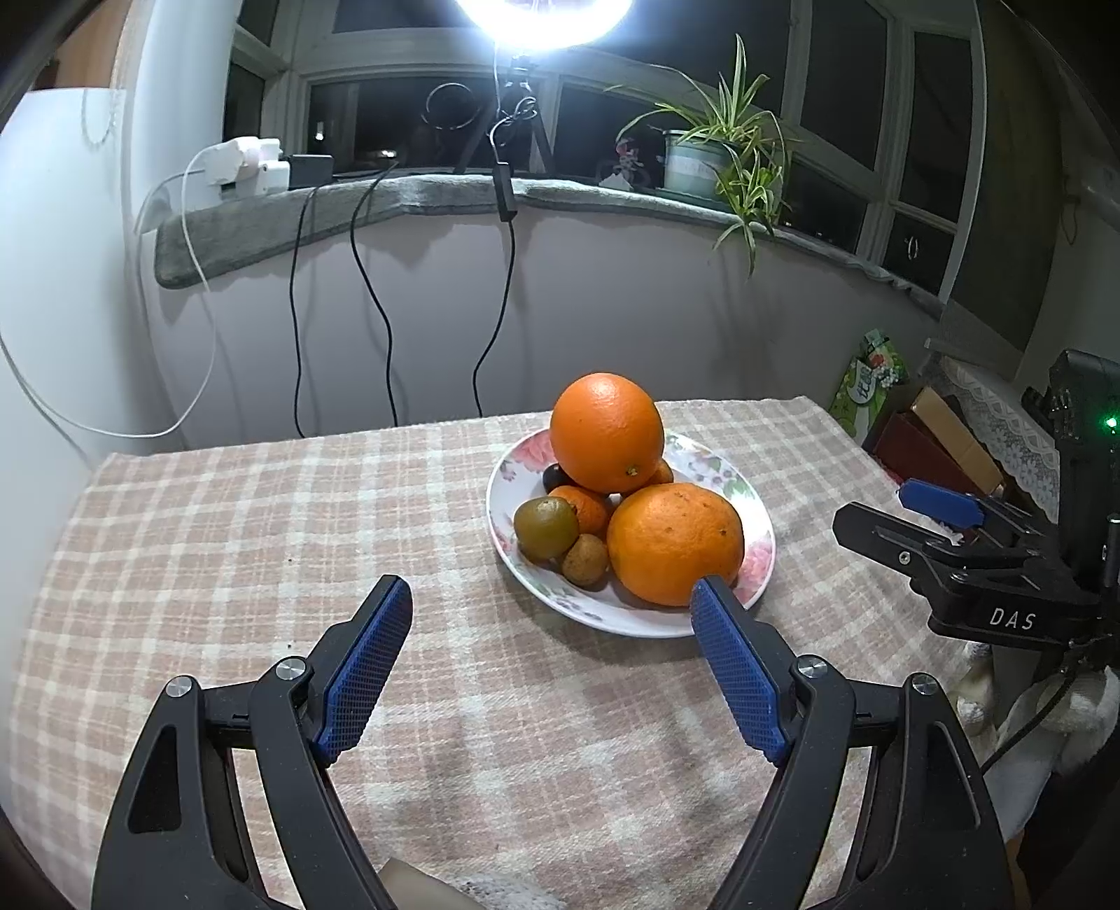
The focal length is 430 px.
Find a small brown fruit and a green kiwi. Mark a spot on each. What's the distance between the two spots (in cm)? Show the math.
Small brown fruit: pixel (585, 558), depth ≈ 21.8 cm
Green kiwi: pixel (544, 530), depth ≈ 21.1 cm
Gap in the image plane ≈ 2.6 cm
Depth gap = 21.8 - 21.1 = 0.7 cm
Distance = sqrt(gap in the image plane^2 + depth gap^2) = sqrt(2.6^2 + 0.7^2) = 2.7 cm
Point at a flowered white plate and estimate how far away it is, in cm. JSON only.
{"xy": [760, 554], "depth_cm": 23.4}
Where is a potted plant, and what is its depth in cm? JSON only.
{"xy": [708, 158], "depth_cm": 46.5}
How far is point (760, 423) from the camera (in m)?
0.417
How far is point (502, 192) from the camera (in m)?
0.379
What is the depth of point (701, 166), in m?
0.480
